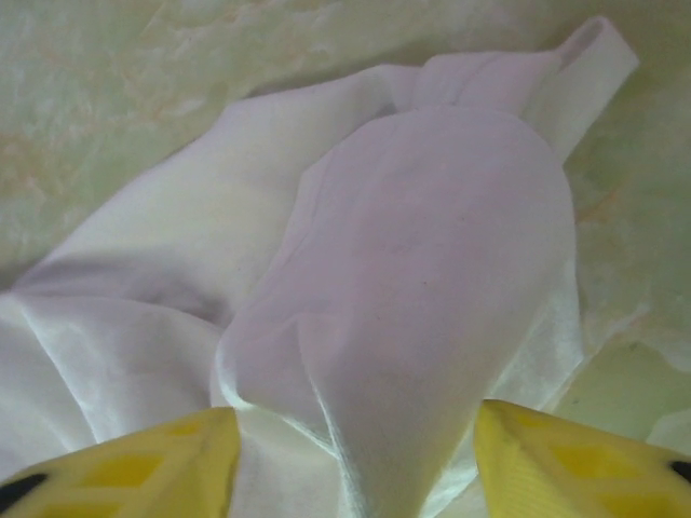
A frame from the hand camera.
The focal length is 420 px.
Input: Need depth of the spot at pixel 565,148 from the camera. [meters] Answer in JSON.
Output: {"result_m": 0.137}
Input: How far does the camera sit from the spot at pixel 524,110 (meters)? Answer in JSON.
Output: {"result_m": 0.119}
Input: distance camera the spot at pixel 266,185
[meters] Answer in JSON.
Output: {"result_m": 0.183}
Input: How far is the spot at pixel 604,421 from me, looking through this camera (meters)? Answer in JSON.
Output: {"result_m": 0.133}
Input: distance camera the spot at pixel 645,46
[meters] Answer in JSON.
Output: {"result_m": 0.137}
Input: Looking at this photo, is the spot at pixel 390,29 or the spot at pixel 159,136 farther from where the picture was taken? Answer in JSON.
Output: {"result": "spot at pixel 159,136"}
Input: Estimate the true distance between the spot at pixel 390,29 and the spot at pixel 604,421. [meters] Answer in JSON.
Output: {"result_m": 0.166}
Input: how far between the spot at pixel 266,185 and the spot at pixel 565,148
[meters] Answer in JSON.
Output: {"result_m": 0.116}
